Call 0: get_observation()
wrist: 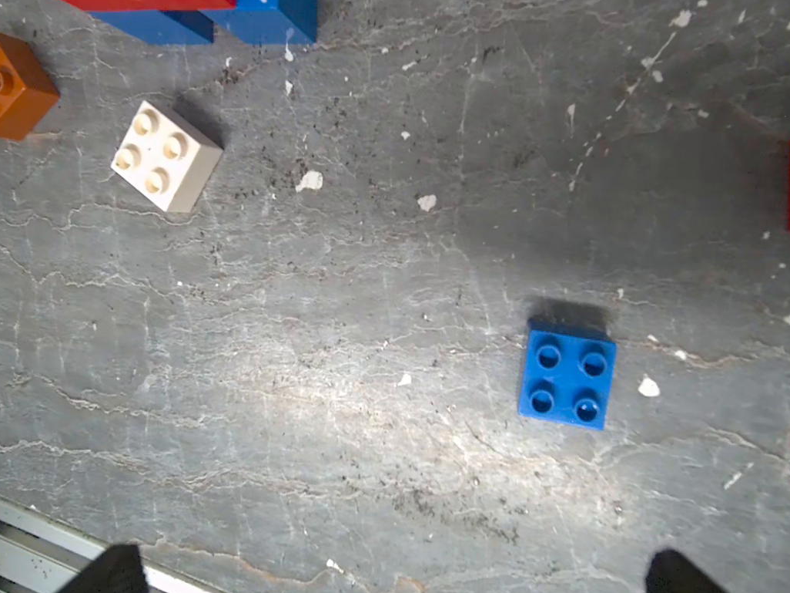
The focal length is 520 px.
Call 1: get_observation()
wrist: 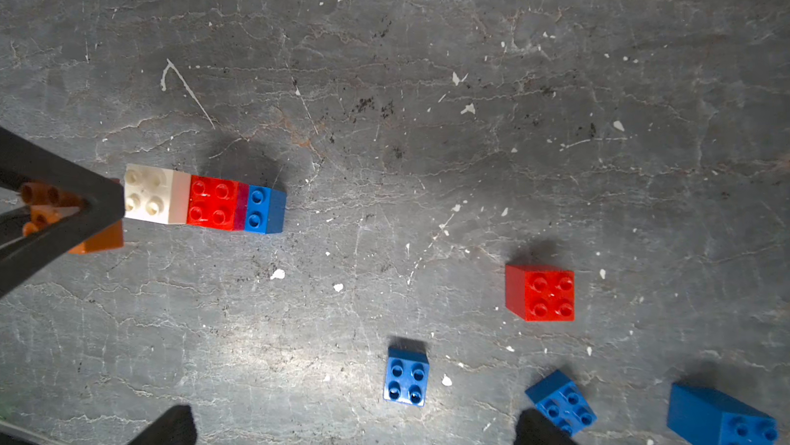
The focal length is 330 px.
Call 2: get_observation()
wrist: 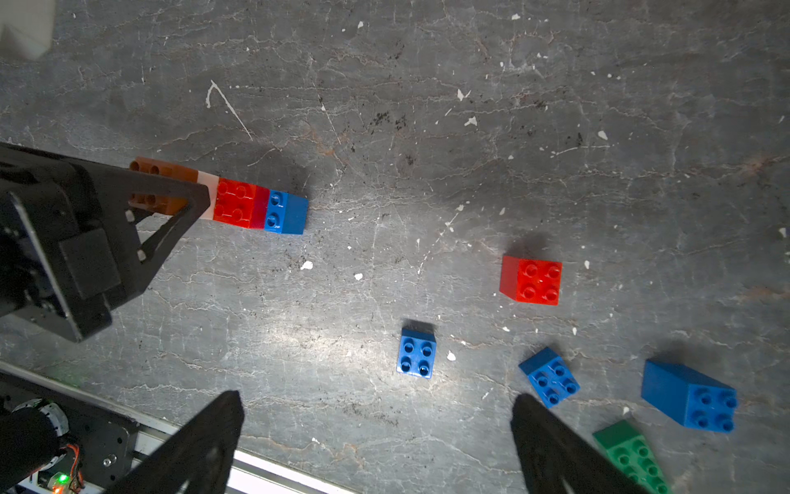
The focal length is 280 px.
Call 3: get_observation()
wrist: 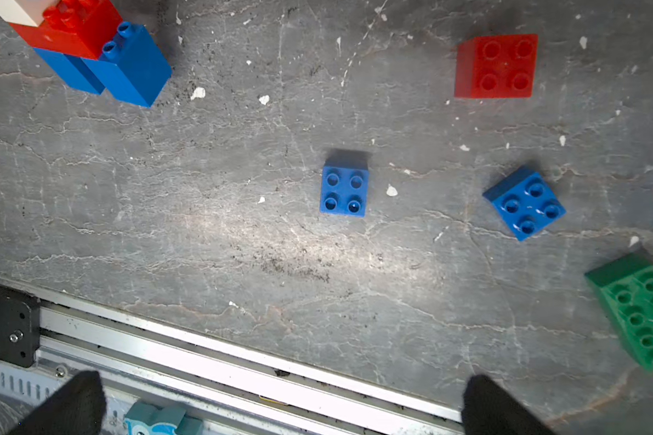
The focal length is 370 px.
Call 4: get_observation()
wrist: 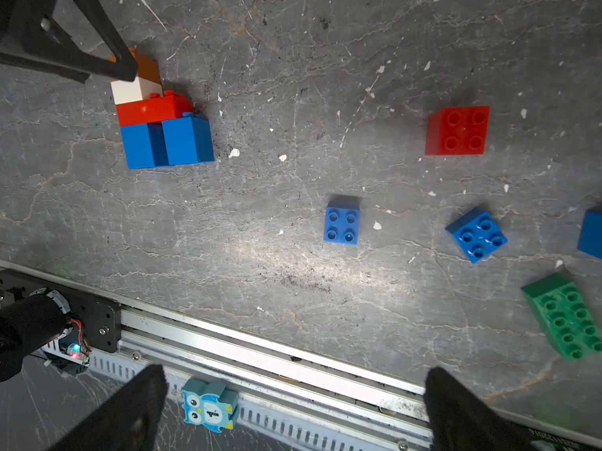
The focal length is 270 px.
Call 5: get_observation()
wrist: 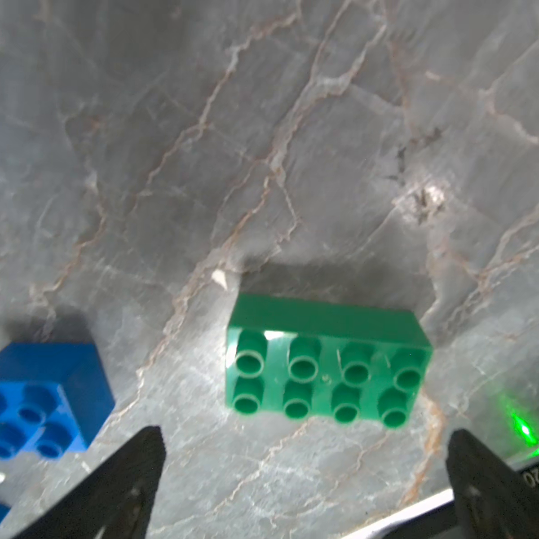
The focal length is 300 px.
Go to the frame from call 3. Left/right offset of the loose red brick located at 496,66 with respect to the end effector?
Right: 4.5 inches
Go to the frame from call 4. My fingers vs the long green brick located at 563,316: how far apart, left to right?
Right: 8.8 inches
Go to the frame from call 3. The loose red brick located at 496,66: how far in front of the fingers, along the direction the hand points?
About 5.9 inches
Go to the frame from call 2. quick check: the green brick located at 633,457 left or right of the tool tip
Right
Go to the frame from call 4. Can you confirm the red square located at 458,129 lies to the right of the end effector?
Yes
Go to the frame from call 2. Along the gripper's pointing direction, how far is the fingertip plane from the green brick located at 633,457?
About 2.9 inches
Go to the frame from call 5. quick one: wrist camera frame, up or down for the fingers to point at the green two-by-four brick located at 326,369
Up
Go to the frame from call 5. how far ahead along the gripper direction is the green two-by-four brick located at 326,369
About 0.4 inches
